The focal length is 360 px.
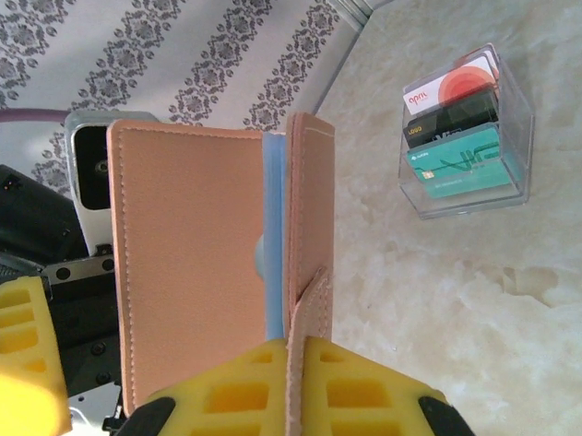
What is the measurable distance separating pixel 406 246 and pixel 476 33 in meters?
0.29

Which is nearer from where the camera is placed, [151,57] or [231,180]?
[231,180]

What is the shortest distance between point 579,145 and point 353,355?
311 mm

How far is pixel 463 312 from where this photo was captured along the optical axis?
29.8 centimetres

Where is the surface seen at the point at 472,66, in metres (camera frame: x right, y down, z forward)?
(0.158, -0.131, 0.313)

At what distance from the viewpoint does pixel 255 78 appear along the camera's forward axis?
73.4 cm

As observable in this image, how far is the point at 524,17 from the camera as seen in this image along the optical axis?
39.8 cm

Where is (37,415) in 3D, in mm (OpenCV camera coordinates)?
(-72, 56, 102)

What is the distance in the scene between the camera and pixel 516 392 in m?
0.24

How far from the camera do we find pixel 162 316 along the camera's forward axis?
144 mm

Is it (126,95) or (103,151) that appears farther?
(126,95)

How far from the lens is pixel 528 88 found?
34.8 centimetres

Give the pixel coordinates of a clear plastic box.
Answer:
(463, 135)

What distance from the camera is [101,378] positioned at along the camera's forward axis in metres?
0.17

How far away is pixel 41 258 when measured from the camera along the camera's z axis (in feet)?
0.72

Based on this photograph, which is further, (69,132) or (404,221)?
(404,221)

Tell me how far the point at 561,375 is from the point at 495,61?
245 mm

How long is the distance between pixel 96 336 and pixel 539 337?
0.28m
